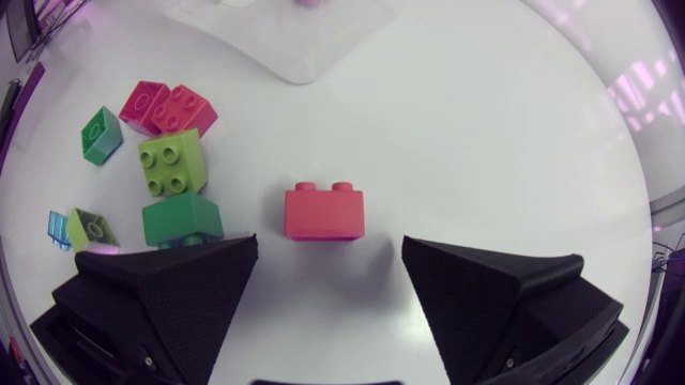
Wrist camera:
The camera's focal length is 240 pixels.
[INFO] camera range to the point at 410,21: 18.0 centimetres
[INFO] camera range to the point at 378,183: 13.1 centimetres
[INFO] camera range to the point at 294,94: 14.7 centimetres
